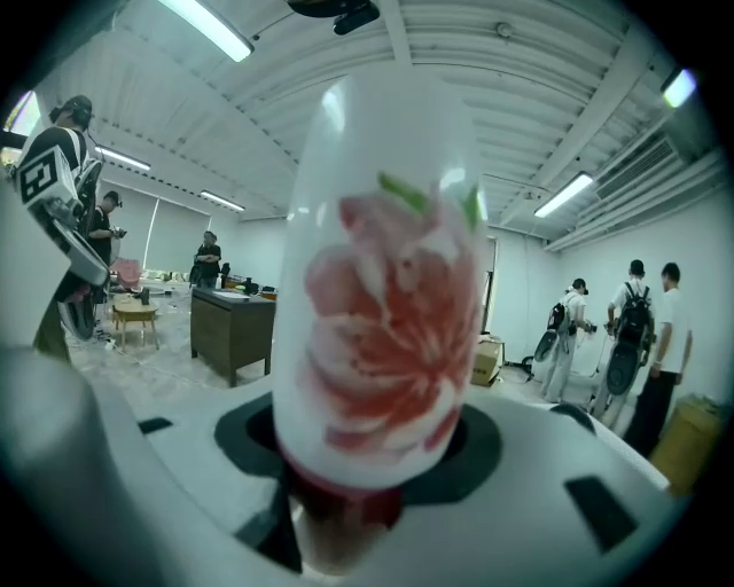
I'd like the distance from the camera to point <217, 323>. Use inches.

46.1 inches

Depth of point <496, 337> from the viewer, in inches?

80.2 inches

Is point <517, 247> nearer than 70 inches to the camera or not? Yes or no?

No

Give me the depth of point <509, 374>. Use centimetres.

228.7 centimetres

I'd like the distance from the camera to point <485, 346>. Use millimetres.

1961 millimetres

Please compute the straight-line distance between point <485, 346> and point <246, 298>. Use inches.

110.0 inches

